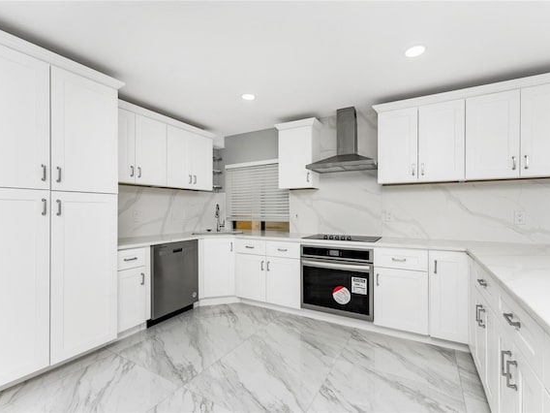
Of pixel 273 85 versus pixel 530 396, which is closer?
pixel 530 396

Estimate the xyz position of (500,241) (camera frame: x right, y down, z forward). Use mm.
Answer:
(2173, 340, 2471)

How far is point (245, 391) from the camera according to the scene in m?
1.76

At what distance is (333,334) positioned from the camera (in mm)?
2540

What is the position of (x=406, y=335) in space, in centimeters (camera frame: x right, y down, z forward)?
(124, 122, 244)

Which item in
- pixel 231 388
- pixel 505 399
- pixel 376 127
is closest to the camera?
pixel 505 399

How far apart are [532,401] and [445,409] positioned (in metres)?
0.87

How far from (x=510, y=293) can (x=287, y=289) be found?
2.24m

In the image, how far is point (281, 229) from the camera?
393cm

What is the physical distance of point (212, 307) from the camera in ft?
10.7

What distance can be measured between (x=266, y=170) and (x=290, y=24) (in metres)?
2.38

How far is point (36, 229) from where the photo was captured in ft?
5.94

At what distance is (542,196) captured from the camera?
2321mm

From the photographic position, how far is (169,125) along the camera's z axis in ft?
10.5

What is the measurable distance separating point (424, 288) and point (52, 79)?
3.34 meters

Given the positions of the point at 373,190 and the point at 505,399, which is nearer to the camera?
the point at 505,399

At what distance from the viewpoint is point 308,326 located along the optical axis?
2745mm

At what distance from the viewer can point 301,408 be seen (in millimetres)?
1596

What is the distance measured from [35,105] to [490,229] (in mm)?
3900

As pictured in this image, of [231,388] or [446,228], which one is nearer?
[231,388]

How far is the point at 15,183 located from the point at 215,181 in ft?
9.17

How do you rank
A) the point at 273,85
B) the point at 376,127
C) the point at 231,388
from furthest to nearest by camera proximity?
the point at 376,127
the point at 273,85
the point at 231,388

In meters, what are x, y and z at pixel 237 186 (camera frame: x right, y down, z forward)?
(-0.60, -0.32, 4.28)
